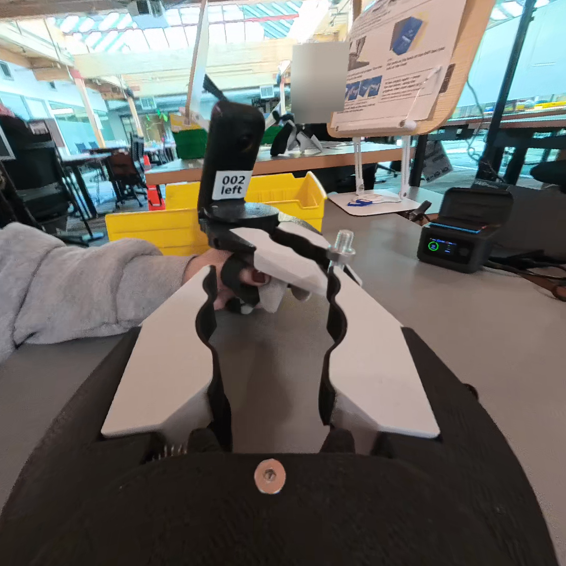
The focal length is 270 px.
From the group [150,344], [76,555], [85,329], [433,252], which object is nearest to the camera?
[76,555]

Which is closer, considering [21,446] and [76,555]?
[76,555]

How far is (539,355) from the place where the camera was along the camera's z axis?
22.6 centimetres

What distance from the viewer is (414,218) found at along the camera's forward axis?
553 millimetres

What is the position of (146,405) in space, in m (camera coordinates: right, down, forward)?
(-0.034, 0.031, 0.065)

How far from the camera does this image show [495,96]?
3.803 metres

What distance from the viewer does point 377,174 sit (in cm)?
385.7

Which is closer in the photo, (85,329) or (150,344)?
(150,344)

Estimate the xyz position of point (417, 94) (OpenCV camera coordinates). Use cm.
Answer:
(24.5, -34.5, 51.3)

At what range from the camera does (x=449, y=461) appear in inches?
2.20

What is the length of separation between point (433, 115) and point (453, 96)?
3.6 cm

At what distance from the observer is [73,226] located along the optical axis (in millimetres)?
3319

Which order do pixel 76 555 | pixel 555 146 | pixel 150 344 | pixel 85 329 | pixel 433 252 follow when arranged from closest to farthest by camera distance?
pixel 76 555
pixel 150 344
pixel 85 329
pixel 433 252
pixel 555 146

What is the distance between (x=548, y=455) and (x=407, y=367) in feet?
0.536

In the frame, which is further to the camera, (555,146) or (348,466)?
(555,146)

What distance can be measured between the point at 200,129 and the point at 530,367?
118.6 centimetres

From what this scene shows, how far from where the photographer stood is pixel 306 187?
1.675ft

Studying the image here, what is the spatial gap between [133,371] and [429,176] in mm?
3926

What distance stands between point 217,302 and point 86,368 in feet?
0.448

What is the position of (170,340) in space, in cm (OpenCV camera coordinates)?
(-3.6, 1.8, 8.4)

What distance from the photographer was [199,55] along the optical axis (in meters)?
0.654

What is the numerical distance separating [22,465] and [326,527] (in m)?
0.235

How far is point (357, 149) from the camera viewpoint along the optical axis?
2.271ft
